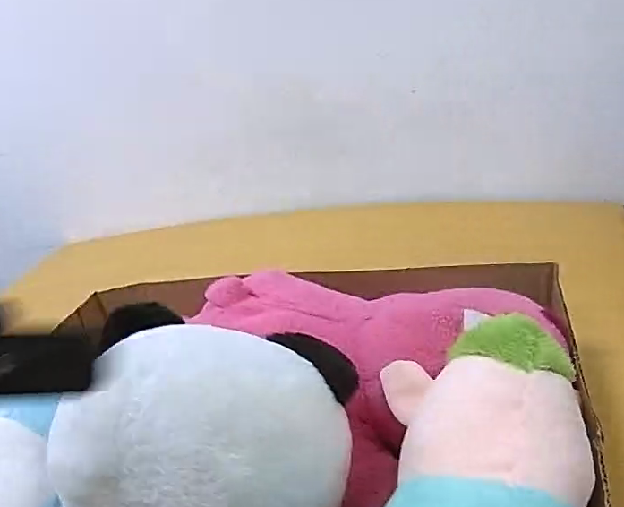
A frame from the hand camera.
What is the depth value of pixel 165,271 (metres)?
It's about 0.85 m away.
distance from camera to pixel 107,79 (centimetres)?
The depth is 99 cm.
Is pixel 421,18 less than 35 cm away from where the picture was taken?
no
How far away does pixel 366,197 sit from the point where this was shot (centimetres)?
Maybe 98 cm.
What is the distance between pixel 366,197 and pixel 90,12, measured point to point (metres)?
Roughly 0.65 m in a straight line.
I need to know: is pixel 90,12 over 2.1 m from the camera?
no
